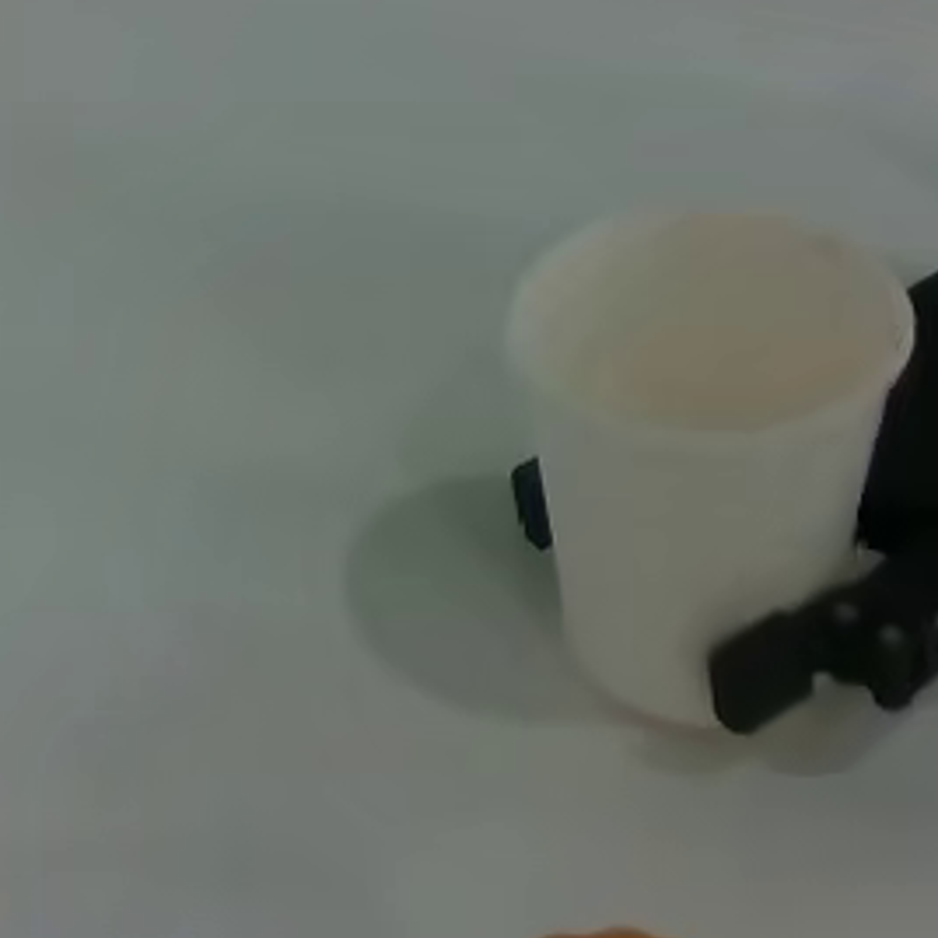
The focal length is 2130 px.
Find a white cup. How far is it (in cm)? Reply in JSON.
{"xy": [712, 355], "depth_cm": 40.8}
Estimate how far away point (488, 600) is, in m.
0.446
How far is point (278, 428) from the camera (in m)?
0.482
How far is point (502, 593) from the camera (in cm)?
44.8
